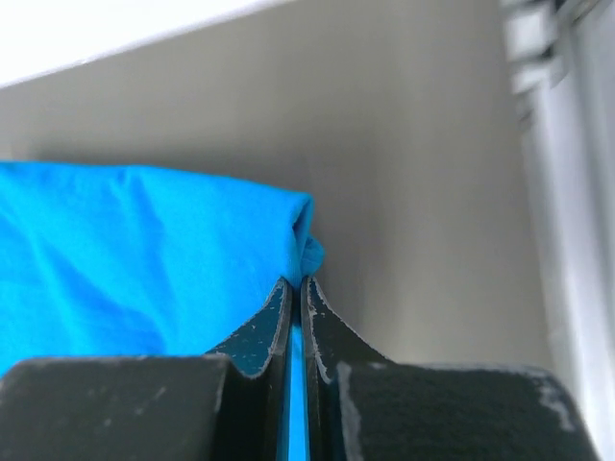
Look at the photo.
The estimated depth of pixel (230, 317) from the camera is 18.4 cm.
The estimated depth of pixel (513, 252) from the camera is 18.8 cm.
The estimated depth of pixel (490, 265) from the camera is 19.1 cm.
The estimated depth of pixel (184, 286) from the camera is 19.2 cm.
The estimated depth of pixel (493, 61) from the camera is 18.7 cm.
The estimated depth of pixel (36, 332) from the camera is 21.9 cm.
